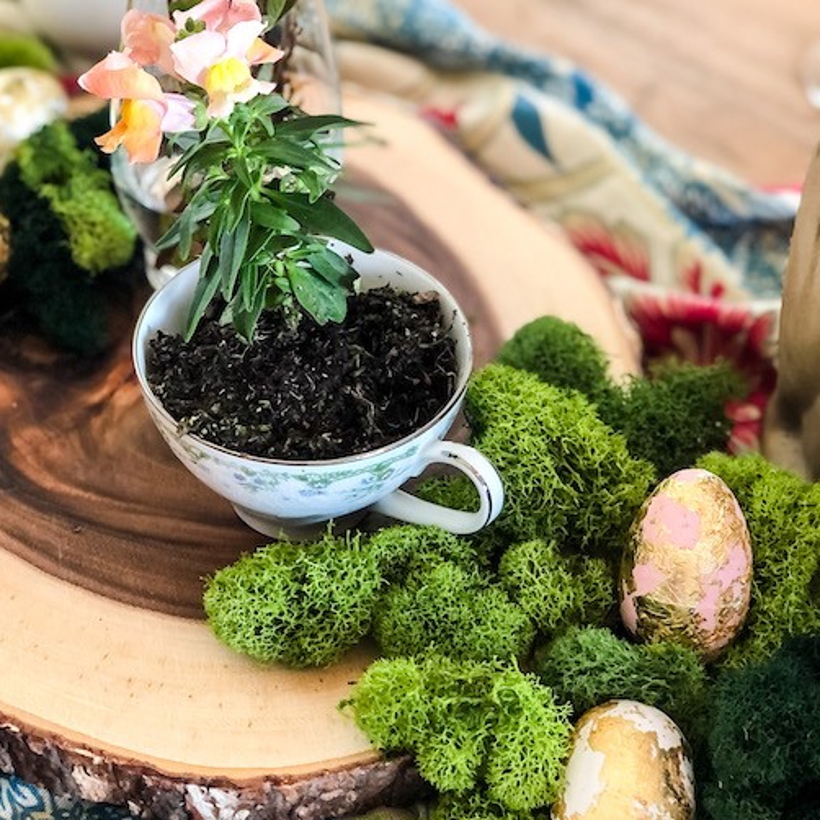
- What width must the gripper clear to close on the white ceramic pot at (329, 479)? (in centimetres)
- Just about 8.7 cm.
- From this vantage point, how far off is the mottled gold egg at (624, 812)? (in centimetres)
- I'd estimate 60.1 cm.
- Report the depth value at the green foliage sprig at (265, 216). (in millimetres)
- That's 612 mm.
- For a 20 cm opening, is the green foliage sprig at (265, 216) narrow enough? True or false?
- true
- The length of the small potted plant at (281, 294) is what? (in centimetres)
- It measures roughly 16.0 cm.
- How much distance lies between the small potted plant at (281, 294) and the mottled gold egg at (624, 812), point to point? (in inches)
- 6.9 in
